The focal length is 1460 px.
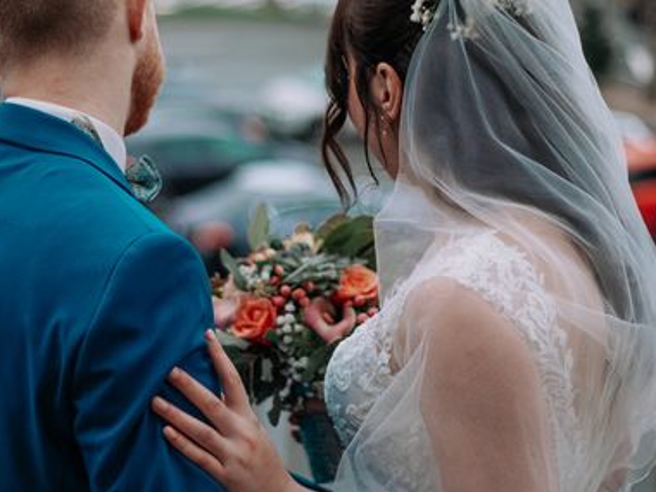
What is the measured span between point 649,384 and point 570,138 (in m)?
0.37

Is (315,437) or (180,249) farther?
(315,437)

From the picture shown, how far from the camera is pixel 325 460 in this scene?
96.5 inches

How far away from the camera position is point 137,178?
6.74 feet

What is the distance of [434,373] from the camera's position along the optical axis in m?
1.79

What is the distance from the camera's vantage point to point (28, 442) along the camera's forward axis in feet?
5.76

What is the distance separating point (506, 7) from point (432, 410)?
1.90 ft

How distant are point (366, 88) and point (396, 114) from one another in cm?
6

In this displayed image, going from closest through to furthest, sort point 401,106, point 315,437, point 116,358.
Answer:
point 116,358, point 401,106, point 315,437

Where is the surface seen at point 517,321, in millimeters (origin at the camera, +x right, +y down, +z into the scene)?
(233, 93, 1801)

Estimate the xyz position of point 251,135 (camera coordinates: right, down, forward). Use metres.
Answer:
(-1.00, -1.43, 18.90)

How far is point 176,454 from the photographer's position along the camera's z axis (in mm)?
1728

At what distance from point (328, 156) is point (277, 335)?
333 millimetres

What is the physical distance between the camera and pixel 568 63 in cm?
206

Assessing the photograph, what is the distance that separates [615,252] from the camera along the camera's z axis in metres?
2.05

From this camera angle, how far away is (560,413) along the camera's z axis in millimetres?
1882

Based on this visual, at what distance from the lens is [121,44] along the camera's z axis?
1.85 m

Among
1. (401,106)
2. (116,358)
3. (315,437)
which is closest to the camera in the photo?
(116,358)

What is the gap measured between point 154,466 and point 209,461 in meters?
0.08

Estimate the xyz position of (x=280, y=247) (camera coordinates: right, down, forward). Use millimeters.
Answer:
(-88, 3, 2706)

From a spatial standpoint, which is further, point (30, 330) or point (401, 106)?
point (401, 106)

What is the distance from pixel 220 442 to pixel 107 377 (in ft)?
0.55

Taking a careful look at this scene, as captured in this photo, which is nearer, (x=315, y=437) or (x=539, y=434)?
(x=539, y=434)
